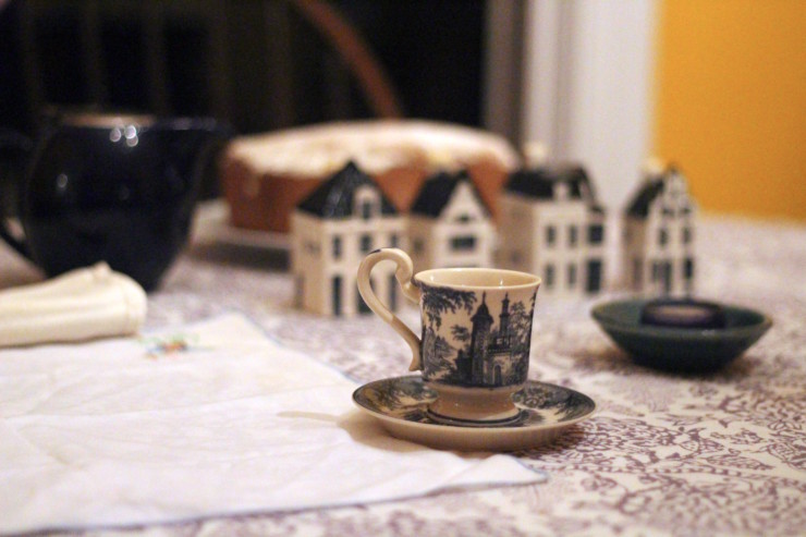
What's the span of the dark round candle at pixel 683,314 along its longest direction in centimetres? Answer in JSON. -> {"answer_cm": 4.6}
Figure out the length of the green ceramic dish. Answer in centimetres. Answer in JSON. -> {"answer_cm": 8.6}
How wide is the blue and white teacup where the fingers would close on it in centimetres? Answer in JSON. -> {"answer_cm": 9.2}
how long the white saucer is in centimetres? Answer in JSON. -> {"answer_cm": 10.6}
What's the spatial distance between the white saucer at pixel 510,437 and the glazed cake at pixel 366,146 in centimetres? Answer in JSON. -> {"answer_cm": 50.8}
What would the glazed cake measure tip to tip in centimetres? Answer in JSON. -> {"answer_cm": 22.7}
